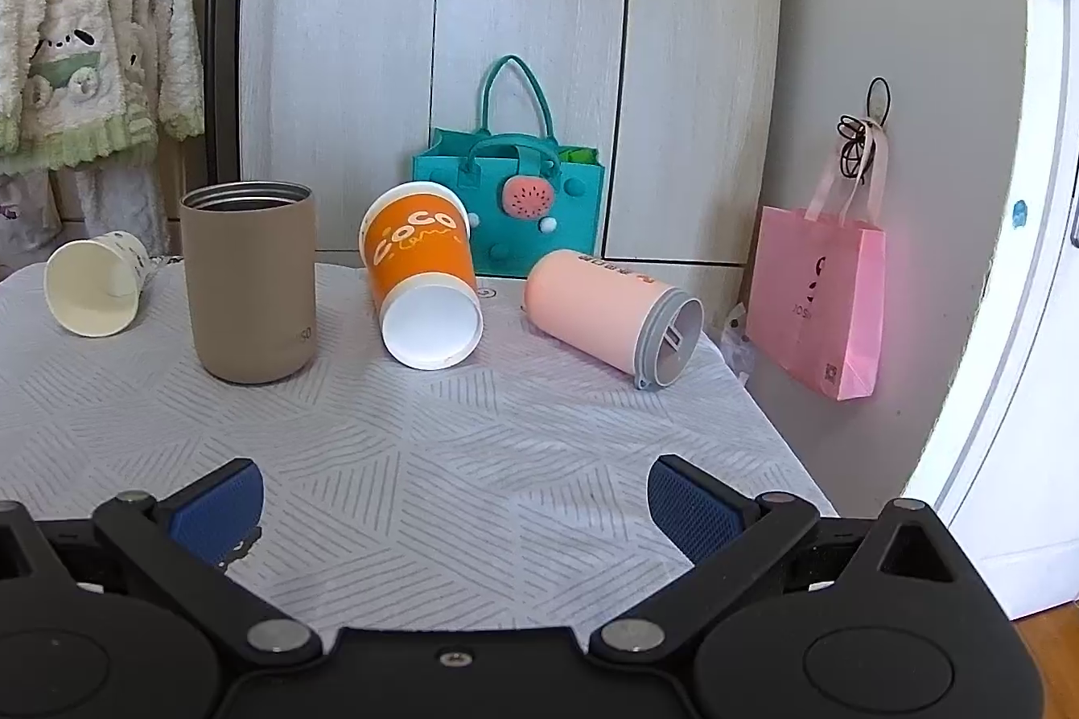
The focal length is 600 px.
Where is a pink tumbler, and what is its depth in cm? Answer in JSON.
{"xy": [615, 318], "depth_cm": 34.9}
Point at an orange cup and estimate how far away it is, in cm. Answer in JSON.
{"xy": [422, 286], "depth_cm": 33.3}
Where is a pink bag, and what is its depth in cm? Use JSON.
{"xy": [817, 305], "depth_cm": 84.3}
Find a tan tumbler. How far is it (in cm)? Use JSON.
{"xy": [249, 281], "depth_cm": 29.8}
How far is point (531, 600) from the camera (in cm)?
20.2
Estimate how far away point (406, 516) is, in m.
0.24
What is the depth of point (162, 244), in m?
1.11
